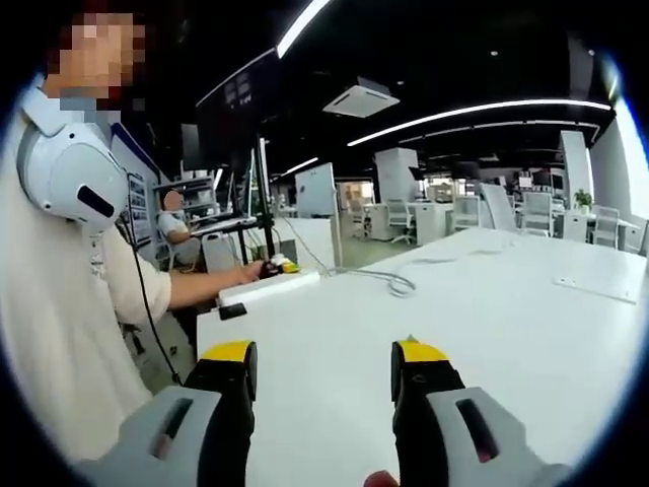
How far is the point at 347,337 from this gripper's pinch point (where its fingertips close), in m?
0.15

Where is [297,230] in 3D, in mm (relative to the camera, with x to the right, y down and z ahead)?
(-236, -146, 1943)

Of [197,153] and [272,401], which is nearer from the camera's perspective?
[272,401]

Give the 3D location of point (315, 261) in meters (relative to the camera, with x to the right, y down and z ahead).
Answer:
(-0.073, 0.139, 2.052)

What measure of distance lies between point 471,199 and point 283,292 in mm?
3371

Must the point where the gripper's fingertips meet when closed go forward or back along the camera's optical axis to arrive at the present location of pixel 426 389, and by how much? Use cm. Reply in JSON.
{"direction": "back", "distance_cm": 7.1}

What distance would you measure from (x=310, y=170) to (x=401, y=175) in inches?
130.81

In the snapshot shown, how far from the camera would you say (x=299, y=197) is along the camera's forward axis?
299.6 cm

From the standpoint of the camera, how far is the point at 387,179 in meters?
5.13

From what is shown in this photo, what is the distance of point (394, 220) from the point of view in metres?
3.83

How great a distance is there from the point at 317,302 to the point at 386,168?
5.42m

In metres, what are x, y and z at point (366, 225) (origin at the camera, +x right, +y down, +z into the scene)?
(0.959, -0.470, 4.688)

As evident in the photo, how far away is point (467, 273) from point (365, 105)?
335.9 cm

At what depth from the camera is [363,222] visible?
473.4cm

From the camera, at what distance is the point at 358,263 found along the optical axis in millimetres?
3027

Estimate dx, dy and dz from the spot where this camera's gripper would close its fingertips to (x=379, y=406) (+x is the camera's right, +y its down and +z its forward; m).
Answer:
(0.038, 0.084, 0.017)

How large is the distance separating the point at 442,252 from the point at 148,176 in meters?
4.99

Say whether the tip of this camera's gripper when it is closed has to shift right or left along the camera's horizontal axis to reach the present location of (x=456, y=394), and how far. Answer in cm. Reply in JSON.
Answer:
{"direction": "right", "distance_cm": 3.5}

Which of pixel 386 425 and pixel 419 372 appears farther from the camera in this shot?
pixel 386 425

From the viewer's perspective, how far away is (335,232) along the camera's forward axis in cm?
237.1

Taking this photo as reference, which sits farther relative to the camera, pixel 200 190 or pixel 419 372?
pixel 200 190

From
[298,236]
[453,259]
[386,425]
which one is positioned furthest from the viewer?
[298,236]

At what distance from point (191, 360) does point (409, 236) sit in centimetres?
382.9

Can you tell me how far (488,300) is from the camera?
273mm

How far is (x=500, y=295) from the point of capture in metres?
0.28

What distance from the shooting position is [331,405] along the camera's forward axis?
15.3 centimetres

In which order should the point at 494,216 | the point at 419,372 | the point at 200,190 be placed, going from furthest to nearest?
1. the point at 200,190
2. the point at 494,216
3. the point at 419,372
